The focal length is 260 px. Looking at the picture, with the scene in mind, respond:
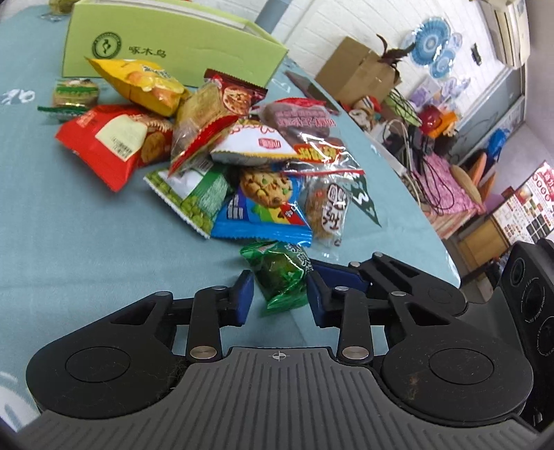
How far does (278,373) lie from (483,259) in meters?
2.844

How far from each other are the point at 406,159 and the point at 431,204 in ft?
0.625

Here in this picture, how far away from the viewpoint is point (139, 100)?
15.7 centimetres

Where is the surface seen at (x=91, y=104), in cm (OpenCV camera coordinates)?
(-16.8, -9.9, 16.4)

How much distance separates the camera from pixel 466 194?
1564mm

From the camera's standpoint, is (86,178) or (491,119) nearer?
(86,178)

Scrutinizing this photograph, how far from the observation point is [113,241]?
0.134 meters

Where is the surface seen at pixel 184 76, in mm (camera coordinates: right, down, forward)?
(-123, -174, 270)

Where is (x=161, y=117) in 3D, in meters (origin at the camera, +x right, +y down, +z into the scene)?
(-0.094, -0.077, 0.174)

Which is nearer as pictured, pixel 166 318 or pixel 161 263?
pixel 166 318

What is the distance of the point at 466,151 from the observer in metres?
2.361

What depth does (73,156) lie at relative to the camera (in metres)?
0.146

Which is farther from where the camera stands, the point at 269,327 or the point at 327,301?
the point at 269,327

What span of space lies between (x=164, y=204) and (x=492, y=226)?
2802 millimetres

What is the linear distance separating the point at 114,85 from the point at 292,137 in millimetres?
153

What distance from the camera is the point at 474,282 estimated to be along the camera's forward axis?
195.7cm

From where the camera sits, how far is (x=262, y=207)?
180 mm

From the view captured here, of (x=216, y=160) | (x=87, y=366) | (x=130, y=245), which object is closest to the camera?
(x=87, y=366)

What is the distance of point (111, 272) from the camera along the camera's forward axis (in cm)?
12.3

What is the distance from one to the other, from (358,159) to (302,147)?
241 millimetres

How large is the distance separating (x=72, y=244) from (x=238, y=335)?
0.384 ft

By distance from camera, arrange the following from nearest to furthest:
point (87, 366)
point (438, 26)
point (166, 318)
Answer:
point (87, 366) → point (166, 318) → point (438, 26)

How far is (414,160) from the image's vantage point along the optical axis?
3.127 ft
